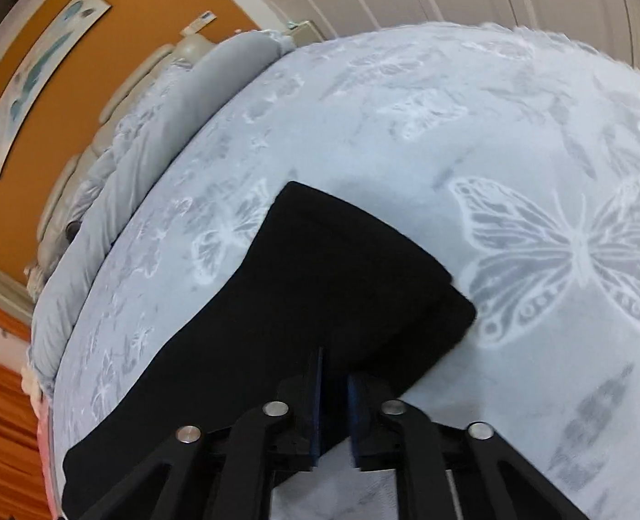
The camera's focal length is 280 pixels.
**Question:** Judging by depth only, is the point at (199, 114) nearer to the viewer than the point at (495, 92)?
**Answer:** no

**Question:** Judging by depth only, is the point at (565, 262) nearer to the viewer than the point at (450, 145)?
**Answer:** yes

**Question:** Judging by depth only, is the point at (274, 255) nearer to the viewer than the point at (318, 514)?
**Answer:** no

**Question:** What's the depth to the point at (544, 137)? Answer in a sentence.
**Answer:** It's about 4.7 inches away.

